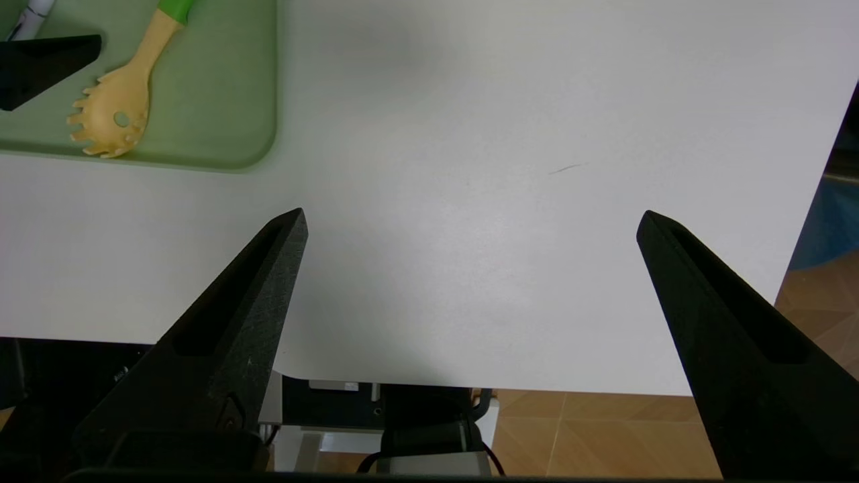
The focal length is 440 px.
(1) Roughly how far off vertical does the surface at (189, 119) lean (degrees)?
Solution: 90
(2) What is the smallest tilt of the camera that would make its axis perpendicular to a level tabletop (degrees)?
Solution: 17
